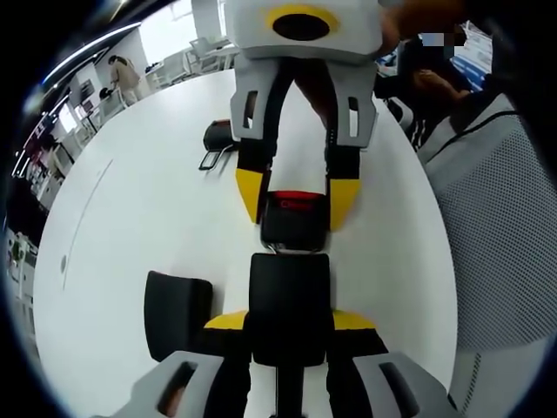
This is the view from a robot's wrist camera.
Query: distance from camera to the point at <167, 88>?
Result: 15.9 inches
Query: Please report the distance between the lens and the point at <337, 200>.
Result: 5.2 inches
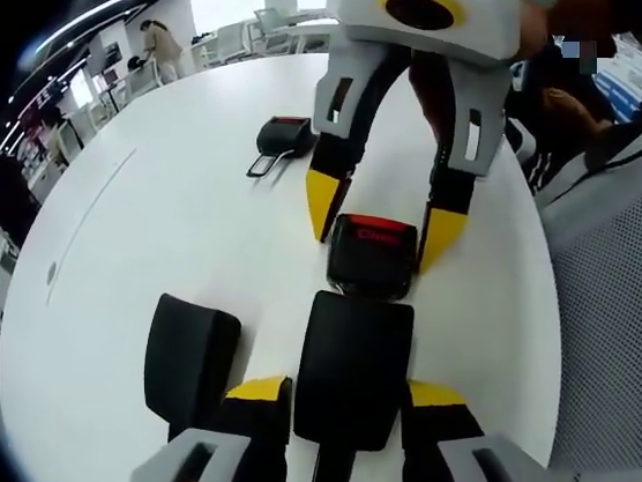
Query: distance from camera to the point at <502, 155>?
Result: 8.6 inches
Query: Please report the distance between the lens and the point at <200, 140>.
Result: 10.3 inches
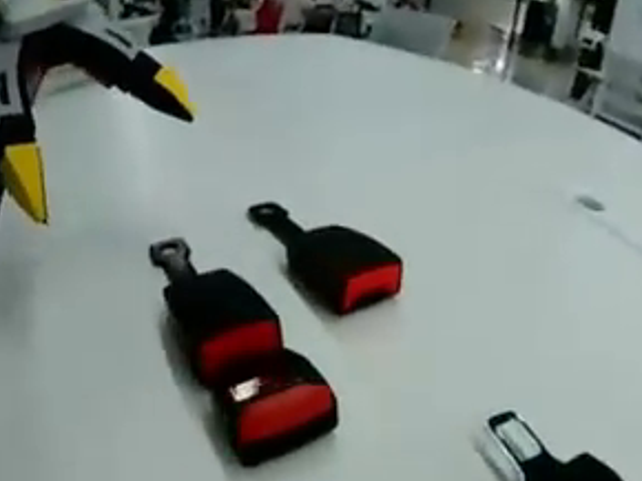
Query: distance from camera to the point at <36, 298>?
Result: 11.6 inches
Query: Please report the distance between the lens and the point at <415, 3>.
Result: 219.3 inches
